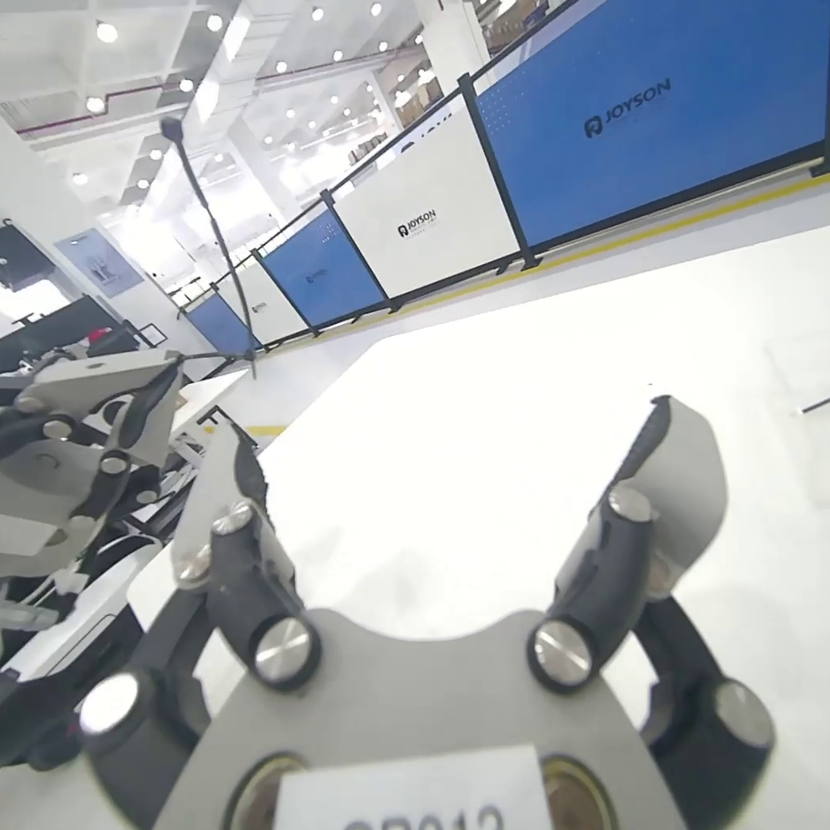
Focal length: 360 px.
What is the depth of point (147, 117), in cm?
391.9
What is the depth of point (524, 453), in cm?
32.0
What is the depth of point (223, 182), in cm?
459.3
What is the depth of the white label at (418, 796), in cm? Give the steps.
True span ≈ 3.4 cm
Edges: (279, 796), (544, 796)
Apparent span = 544 - 279 = 265 px
Depth = focal length * true span / apparent span = 360 * 3.4 / 265 = 4.6 cm
